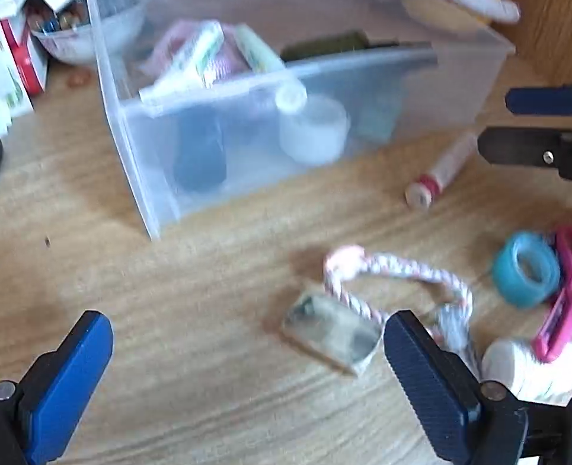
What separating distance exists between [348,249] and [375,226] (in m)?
0.037

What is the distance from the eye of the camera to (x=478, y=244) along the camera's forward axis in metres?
0.187

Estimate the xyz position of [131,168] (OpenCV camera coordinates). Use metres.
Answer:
(-0.059, -0.024, 0.130)

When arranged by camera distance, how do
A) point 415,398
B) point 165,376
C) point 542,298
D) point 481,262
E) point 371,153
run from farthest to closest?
point 371,153 > point 481,262 > point 542,298 > point 165,376 > point 415,398

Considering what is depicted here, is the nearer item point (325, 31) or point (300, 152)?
point (300, 152)

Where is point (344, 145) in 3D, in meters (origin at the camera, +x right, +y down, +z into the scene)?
(0.033, -0.048, 0.198)

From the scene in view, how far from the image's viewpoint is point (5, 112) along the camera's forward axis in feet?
0.691

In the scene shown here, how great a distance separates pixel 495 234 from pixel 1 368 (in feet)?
0.895

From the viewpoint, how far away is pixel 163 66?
0.536 feet

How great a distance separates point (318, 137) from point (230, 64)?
60 mm

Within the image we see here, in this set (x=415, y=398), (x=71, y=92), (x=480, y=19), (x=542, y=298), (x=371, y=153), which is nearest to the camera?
(x=415, y=398)

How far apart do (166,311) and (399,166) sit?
0.516 feet

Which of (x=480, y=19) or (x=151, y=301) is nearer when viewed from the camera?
(x=151, y=301)

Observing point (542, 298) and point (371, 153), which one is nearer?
point (542, 298)

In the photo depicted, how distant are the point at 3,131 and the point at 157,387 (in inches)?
8.98

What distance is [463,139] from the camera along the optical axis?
9.04 inches

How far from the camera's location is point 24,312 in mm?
140

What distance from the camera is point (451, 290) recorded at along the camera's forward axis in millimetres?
170

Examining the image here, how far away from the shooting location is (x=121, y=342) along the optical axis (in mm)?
141

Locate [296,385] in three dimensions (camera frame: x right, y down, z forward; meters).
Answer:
(0.005, 0.062, 0.139)

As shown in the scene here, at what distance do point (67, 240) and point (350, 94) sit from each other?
161 mm

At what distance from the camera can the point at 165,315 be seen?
5.94 inches

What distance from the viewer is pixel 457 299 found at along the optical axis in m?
0.167
